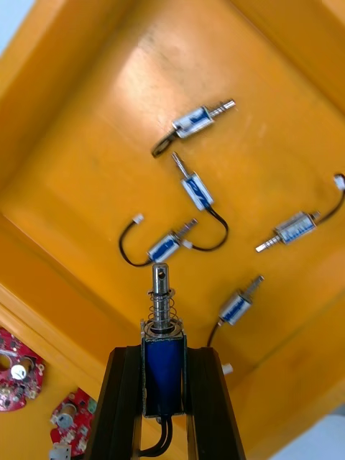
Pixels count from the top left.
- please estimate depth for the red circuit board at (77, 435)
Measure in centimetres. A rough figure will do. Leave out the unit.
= 30
